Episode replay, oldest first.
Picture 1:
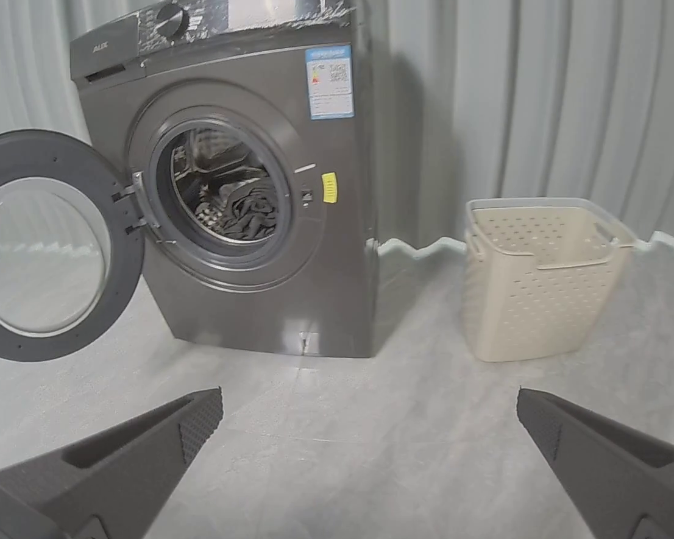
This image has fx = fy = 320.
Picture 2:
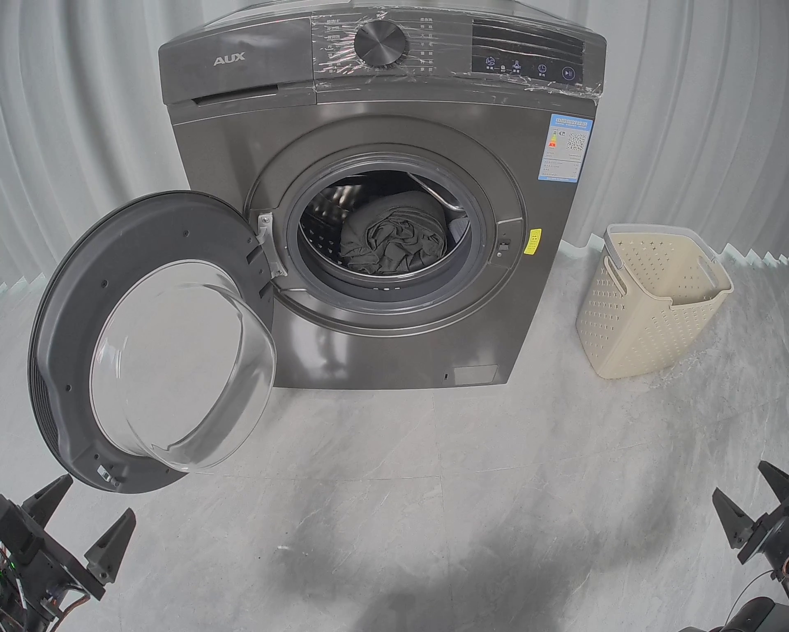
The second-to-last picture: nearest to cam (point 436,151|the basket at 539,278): basket at 539,278
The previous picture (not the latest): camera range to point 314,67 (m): 0.422
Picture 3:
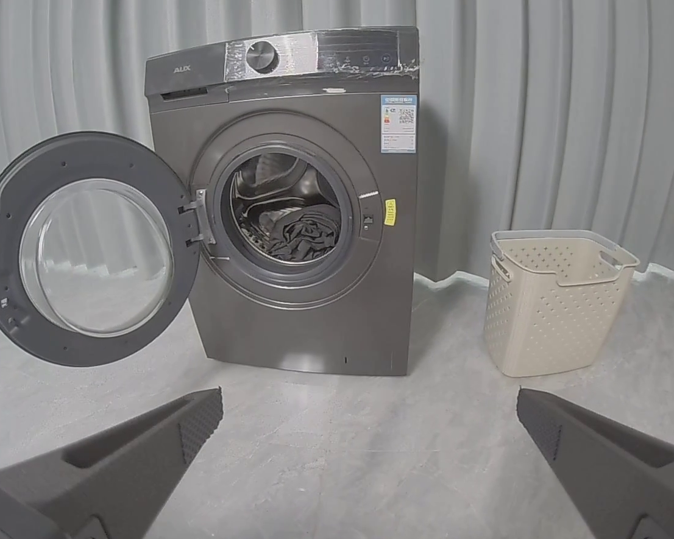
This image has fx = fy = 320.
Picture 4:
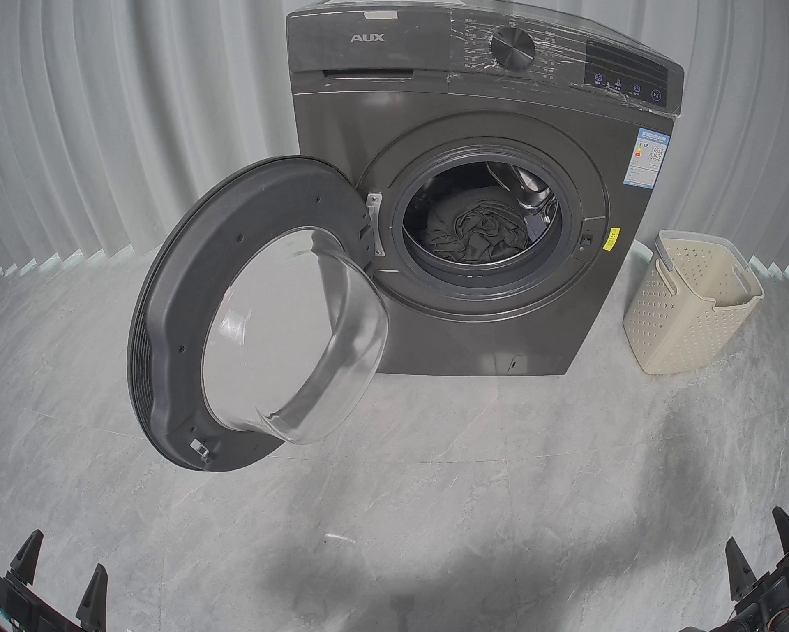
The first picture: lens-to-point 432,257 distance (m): 1.163
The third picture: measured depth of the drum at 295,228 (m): 0.837
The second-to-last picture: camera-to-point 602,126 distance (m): 0.879
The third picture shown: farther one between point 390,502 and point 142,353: point 142,353
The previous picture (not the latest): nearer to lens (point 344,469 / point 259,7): point 344,469
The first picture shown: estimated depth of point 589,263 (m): 0.553
